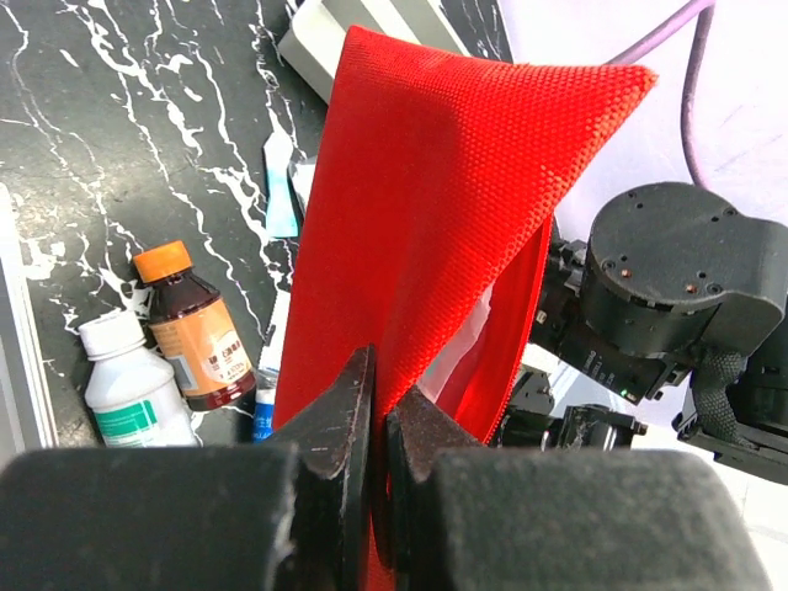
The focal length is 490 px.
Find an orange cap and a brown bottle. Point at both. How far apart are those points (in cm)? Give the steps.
Orange cap: pixel (168, 259), depth ≈ 27.1 cm
Brown bottle: pixel (192, 326), depth ≈ 27.3 cm
Gap across the image ≈ 4.0 cm
Depth gap = 27.3 - 27.1 = 0.2 cm
Total distance = sqrt(gap across the image^2 + depth gap^2) = sqrt(4.0^2 + 0.2^2) = 4.0 cm
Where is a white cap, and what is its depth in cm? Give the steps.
Position in the image: (116, 331)
Edges: (104, 316), (118, 351)
Apparent size = sqrt((118 - 104)^2 + (351 - 316)^2) = 38 px
Actual size ≈ 2.0 cm
Depth = focal length * actual size / apparent size = 490 * 2.0 / 38 = 25.8 cm
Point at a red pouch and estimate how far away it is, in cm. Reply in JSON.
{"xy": [450, 159], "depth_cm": 9.5}
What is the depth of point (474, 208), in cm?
8.9
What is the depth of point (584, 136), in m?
0.082
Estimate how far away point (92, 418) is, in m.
0.274
